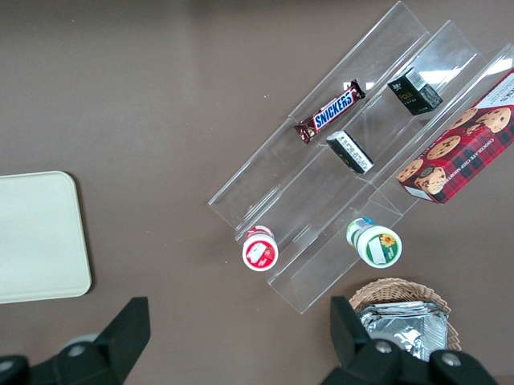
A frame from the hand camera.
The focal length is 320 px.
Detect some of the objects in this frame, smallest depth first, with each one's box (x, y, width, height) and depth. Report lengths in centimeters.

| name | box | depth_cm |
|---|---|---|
| white green lidded cup | [346, 217, 56, 52] | 37.8 |
| small black box | [388, 67, 55, 49] | 45.6 |
| chocolate candy bar | [295, 80, 70, 64] | 52.3 |
| clear plastic tray | [210, 3, 276, 310] | 61.7 |
| wicker basket | [349, 278, 112, 73] | 62.3 |

